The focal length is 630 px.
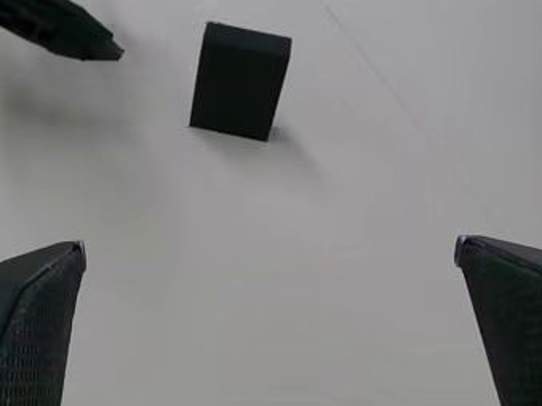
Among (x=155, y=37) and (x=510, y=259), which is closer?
(x=510, y=259)

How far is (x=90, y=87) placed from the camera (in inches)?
12.96

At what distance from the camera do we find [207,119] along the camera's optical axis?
32.6 cm

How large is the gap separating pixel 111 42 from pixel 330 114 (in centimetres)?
13.2

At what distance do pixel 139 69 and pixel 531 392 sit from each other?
1.004 feet

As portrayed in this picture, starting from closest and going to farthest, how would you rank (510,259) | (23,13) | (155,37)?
(510,259)
(23,13)
(155,37)

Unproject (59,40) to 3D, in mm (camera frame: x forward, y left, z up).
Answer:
(286, 98, 76)

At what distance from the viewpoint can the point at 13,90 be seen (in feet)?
1.02

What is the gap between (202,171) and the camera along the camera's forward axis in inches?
12.08

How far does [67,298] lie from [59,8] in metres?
0.22

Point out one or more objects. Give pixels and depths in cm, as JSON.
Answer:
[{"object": "box", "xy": [242, 80], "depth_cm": 31.0}]

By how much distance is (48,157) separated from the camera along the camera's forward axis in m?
0.29

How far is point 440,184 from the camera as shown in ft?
1.13

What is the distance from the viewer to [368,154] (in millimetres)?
349

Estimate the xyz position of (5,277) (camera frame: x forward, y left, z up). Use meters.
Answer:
(0.079, 0.034, -0.010)

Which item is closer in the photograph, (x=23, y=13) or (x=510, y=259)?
(x=510, y=259)

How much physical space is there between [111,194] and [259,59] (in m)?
0.10

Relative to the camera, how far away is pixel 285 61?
0.995 ft
